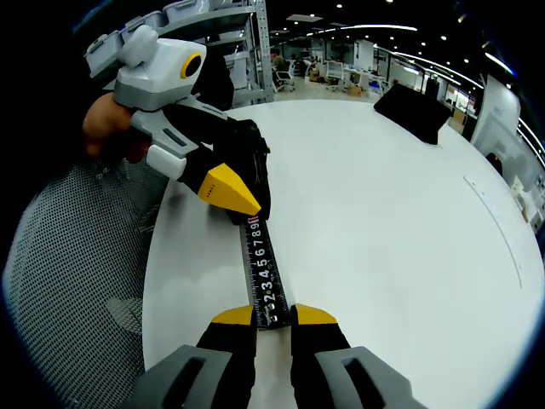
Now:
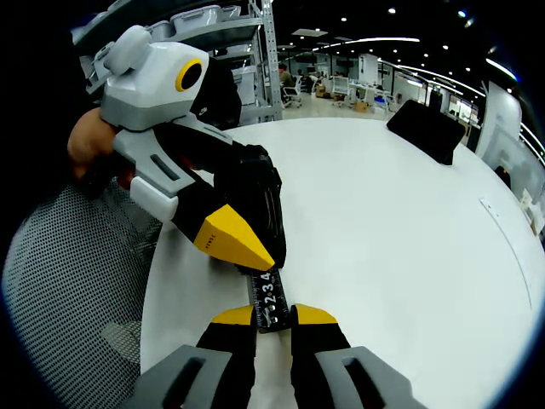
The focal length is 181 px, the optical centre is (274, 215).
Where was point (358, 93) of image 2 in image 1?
[353, 77]
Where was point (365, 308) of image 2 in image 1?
[346, 255]
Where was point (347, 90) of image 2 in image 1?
[341, 75]
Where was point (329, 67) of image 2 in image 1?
[323, 52]
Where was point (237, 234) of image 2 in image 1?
[231, 183]
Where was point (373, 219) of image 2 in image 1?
[353, 184]
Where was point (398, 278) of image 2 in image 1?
[377, 232]
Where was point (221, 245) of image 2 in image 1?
[219, 194]
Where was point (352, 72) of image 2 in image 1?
[347, 57]
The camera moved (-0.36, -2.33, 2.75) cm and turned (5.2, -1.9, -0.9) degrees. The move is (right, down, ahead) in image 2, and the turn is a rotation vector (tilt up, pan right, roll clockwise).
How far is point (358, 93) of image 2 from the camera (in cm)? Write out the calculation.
Match in image 1: (353, 77)
Lens distortion: too large to triangulate
Estimated depth ≈ 347.3 cm
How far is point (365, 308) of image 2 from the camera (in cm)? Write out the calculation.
Match in image 1: (346, 255)
Lens distortion: too large to triangulate
Estimated depth ≈ 11.4 cm
